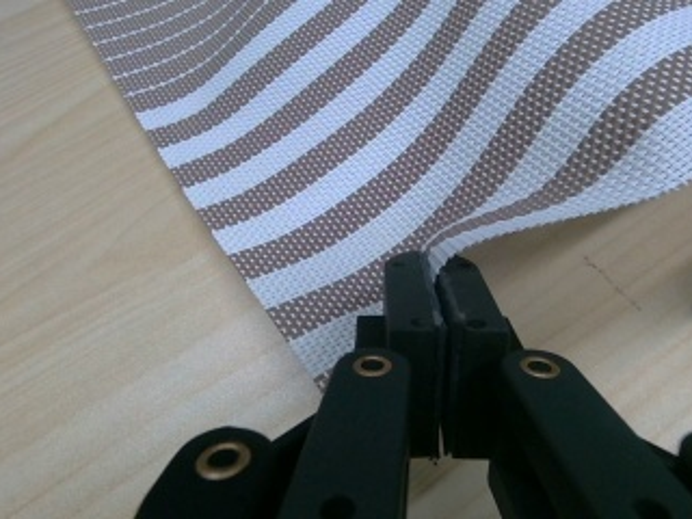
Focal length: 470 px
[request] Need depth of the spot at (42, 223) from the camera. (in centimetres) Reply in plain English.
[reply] Estimated at 16 cm.
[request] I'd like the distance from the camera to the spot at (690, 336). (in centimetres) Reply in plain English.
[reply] Somewhere near 11 cm.
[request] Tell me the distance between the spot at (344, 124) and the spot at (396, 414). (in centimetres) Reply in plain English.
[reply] 11 cm or so.
